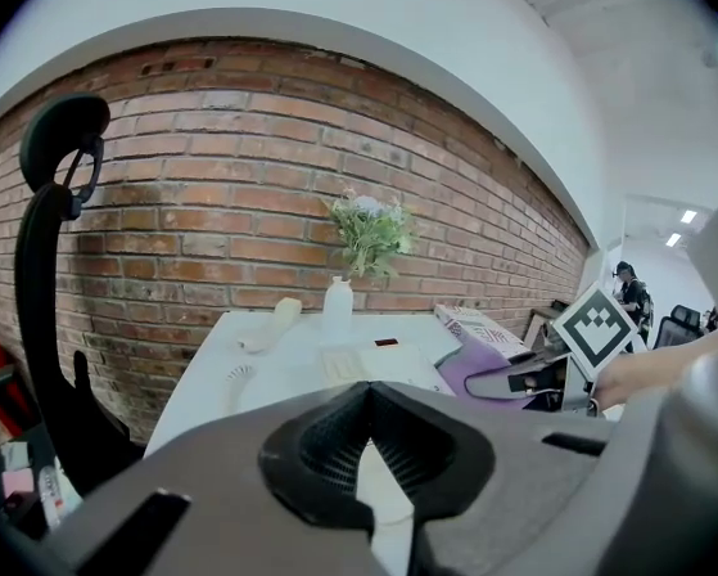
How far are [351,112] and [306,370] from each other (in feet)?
1.936

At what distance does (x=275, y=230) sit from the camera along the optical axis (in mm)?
427

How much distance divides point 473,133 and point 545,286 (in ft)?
3.654

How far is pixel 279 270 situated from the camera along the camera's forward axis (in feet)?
1.494

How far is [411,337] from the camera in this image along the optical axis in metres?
0.465

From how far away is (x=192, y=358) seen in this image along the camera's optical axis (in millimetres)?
431

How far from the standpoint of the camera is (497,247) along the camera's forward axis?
700mm

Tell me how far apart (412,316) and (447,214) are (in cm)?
35.2

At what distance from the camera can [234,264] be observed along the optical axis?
16.34 inches

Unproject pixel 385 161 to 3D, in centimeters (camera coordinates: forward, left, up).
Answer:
(46.1, -7.0, 33.9)

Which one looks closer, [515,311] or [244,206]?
[244,206]

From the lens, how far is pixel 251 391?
22.9cm

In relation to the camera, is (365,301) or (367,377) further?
(365,301)

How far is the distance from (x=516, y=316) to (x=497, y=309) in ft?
0.886

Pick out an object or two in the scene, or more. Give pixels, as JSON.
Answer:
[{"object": "person", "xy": [627, 286]}]

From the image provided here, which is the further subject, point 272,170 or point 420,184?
point 420,184

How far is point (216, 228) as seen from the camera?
379mm

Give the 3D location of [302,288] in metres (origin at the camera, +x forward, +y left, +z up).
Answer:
(0.487, 0.145, -0.002)
